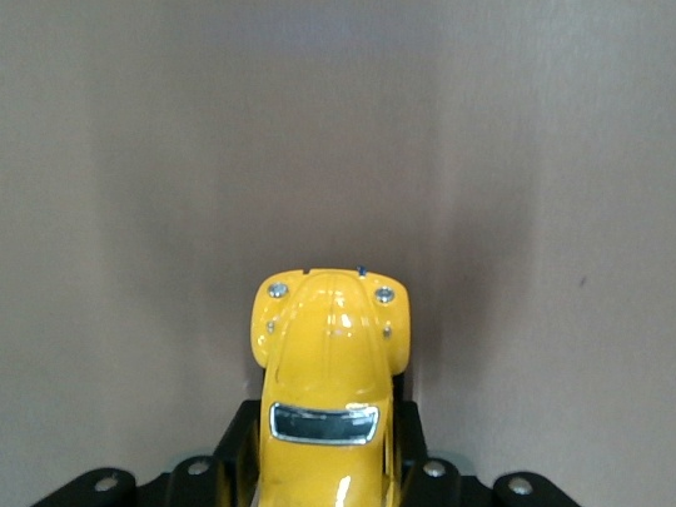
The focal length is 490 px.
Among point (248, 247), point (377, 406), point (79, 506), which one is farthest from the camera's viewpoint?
point (248, 247)

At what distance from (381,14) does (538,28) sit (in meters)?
0.04

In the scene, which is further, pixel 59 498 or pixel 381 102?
pixel 381 102

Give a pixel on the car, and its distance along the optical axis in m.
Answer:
[329, 393], 0.128 m

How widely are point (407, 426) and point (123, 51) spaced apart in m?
0.14

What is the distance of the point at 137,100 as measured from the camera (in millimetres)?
153

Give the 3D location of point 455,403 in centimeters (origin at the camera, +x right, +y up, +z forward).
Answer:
(3.7, -4.8, 15.1)

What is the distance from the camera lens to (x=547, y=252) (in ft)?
0.46

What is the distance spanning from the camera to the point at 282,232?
15.2 centimetres

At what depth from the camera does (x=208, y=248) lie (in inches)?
6.22

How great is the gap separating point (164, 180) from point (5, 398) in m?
0.10

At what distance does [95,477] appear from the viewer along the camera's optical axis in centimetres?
11.3

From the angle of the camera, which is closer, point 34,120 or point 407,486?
point 407,486

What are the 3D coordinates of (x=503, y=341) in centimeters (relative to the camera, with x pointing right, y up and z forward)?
(5.1, -2.7, 14.5)

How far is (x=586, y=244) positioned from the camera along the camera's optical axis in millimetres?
137

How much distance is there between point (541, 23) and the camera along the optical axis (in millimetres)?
129

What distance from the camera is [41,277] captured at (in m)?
0.17
